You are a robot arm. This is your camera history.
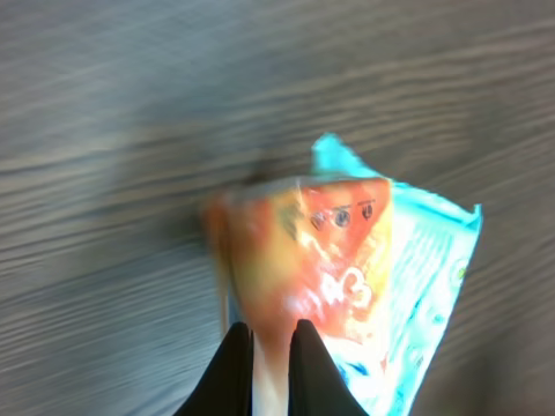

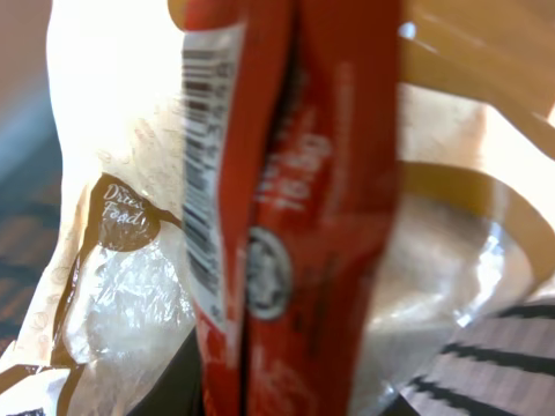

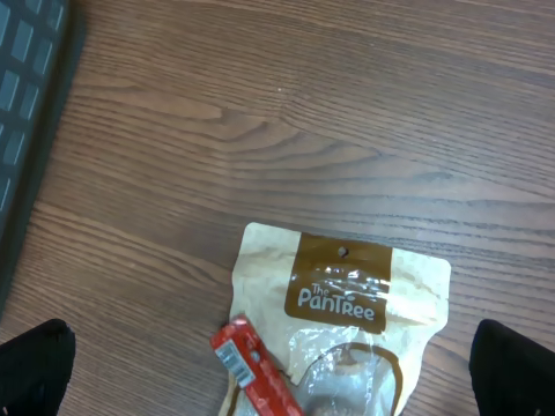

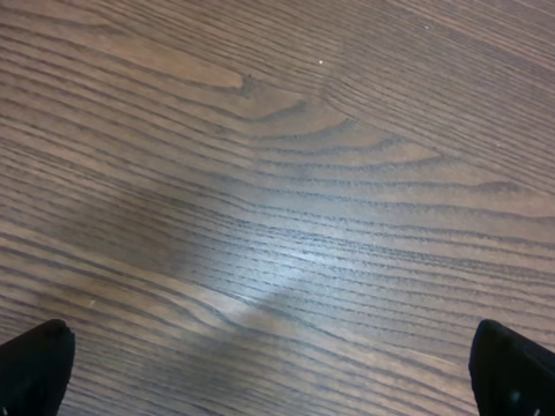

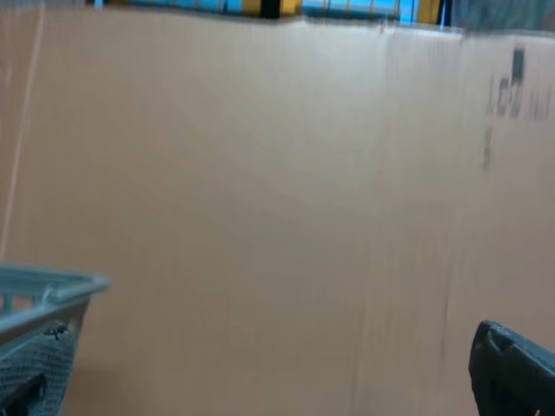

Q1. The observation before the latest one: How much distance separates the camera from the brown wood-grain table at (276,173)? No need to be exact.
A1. about 215 mm

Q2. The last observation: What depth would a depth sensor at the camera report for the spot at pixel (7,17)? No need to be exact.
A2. about 710 mm

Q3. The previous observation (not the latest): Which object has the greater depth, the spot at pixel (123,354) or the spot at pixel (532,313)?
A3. the spot at pixel (532,313)

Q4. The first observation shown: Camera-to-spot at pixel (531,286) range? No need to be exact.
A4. about 312 mm

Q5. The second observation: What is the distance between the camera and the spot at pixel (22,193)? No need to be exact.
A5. about 176 mm

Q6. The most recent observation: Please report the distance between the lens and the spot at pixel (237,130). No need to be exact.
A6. about 676 mm

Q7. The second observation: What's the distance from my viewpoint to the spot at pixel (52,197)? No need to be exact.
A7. about 191 mm

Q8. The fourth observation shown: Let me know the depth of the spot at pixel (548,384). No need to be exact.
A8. about 66 mm

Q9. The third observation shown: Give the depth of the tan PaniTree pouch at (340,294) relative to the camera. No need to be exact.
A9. about 280 mm

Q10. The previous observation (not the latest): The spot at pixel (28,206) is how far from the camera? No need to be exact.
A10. about 187 mm

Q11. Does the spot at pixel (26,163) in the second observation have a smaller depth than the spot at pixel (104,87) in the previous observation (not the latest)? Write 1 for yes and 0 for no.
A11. 1

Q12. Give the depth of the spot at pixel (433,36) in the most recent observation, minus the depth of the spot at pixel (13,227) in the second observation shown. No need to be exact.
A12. 504 mm

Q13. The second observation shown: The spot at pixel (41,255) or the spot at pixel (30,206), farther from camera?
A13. the spot at pixel (41,255)

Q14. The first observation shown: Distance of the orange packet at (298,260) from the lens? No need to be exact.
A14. about 107 mm

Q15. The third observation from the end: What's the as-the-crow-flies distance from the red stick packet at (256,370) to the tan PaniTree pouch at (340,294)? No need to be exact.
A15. about 83 mm

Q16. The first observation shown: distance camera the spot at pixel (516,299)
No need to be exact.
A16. about 310 mm

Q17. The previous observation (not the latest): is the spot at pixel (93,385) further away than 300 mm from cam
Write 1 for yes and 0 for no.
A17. 0

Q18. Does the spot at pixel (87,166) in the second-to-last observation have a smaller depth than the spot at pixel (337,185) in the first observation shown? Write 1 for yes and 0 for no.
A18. 0

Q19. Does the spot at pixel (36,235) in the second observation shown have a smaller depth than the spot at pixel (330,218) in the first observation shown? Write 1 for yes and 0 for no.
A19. 0

